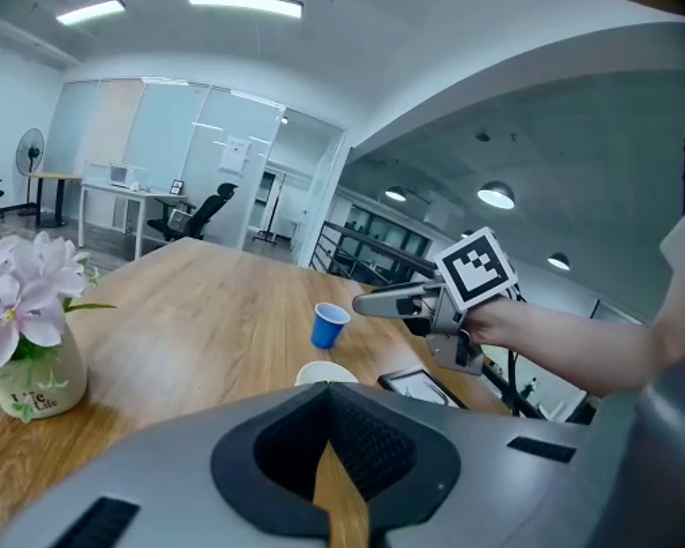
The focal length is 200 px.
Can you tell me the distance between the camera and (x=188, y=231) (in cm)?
182.9

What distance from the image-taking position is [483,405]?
39.3 centimetres

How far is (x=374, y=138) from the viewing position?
2.328 meters

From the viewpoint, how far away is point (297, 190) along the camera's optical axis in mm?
4745

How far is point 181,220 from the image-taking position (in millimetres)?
1803

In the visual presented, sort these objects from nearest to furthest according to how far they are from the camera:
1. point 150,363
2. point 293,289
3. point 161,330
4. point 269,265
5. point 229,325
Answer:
1. point 150,363
2. point 161,330
3. point 229,325
4. point 293,289
5. point 269,265

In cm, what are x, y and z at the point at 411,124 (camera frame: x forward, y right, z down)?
(172.0, 69.3, -144.7)

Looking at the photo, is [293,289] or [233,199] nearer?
[293,289]

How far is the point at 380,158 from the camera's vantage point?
13.965ft

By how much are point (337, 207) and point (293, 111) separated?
99.74 inches

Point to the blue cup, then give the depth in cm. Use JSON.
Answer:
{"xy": [328, 325], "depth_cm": 38.6}

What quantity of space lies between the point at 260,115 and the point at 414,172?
10.787 ft

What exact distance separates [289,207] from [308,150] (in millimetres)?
1716

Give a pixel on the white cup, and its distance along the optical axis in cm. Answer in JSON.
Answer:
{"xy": [325, 374], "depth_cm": 24.0}

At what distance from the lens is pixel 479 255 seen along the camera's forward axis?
19.2 cm

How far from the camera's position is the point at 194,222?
1.836 m

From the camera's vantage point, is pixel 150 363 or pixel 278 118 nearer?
pixel 150 363

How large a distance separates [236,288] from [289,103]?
3.147 meters

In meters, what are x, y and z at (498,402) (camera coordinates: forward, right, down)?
(0.419, 0.425, 0.334)
